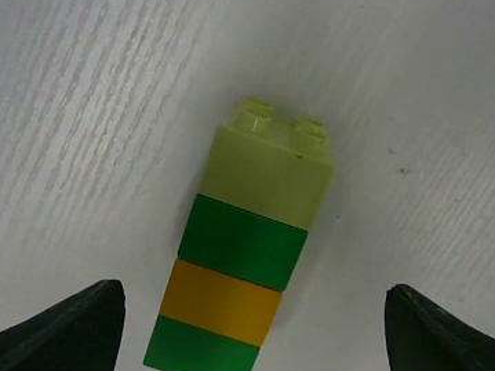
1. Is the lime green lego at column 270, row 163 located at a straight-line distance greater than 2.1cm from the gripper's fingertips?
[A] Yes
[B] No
[A]
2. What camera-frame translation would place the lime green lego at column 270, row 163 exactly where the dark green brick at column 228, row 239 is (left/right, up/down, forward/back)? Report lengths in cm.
1.1cm left; 1.9cm down; 0.8cm forward
